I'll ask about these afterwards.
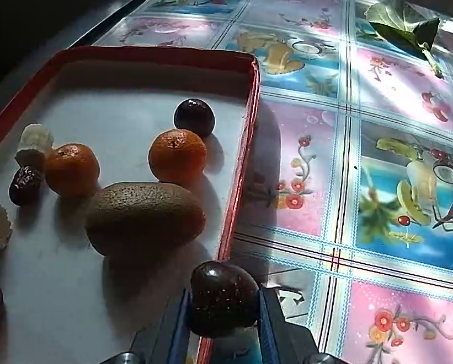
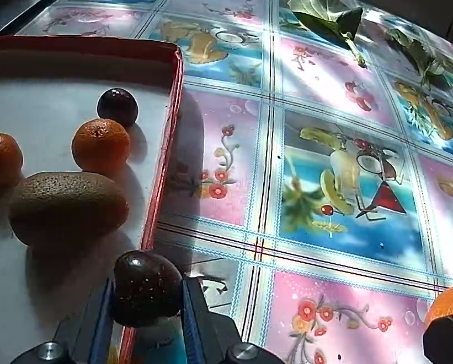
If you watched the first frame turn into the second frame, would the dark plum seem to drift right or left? left
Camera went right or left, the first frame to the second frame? right
